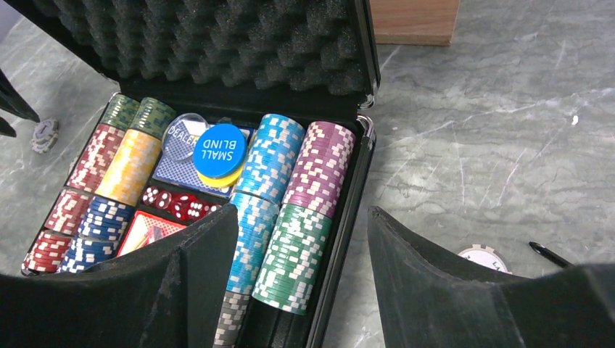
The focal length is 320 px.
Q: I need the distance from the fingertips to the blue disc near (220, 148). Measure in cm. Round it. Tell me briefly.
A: My estimate: 15 cm.
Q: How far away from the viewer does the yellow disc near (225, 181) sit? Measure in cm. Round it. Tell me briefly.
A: Approximately 26 cm.
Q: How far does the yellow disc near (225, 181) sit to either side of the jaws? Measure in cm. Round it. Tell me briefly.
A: 7 cm to the left, approximately.
